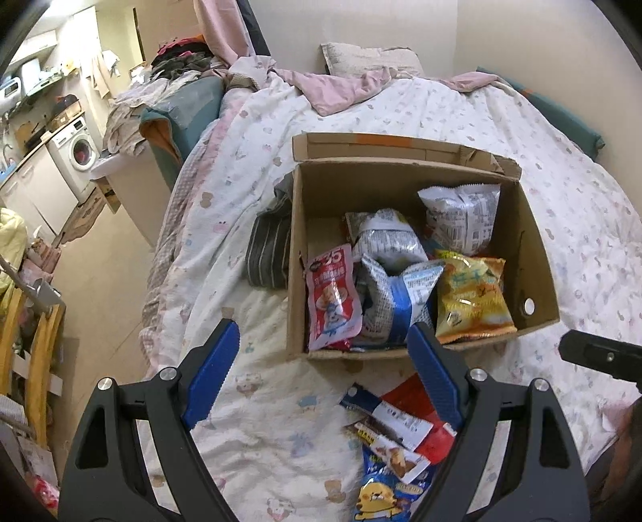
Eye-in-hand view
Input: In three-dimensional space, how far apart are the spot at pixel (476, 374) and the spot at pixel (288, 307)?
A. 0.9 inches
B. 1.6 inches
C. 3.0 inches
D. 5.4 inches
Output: D
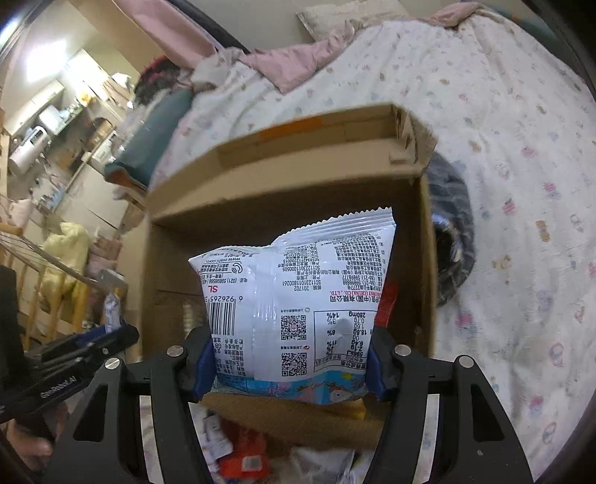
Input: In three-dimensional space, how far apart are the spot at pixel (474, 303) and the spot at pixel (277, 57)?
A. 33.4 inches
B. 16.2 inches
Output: A
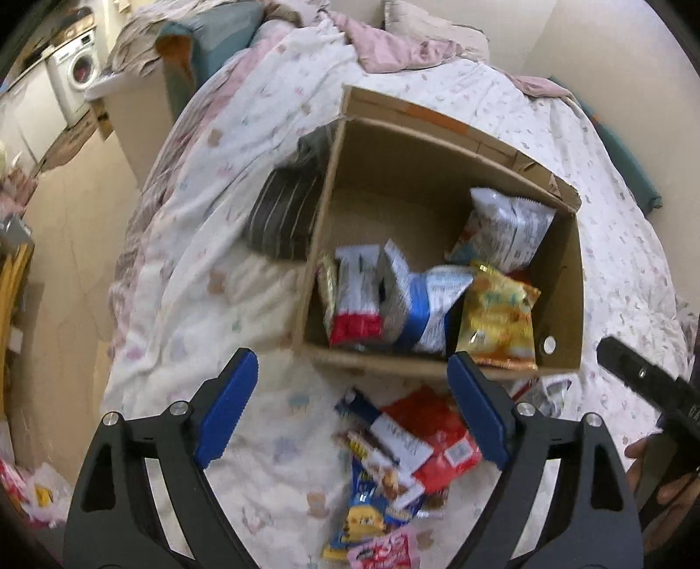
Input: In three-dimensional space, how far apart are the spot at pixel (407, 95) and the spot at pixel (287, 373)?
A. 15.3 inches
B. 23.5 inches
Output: B
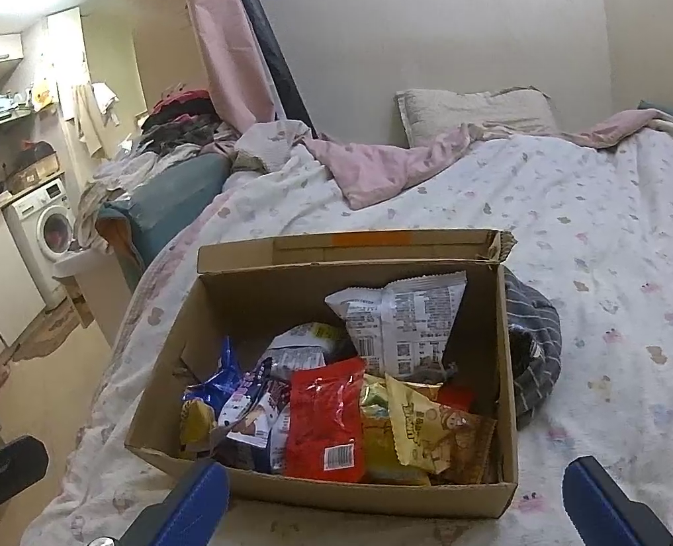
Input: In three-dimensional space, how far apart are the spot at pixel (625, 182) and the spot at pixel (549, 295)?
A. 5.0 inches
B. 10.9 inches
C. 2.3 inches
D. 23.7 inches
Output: D
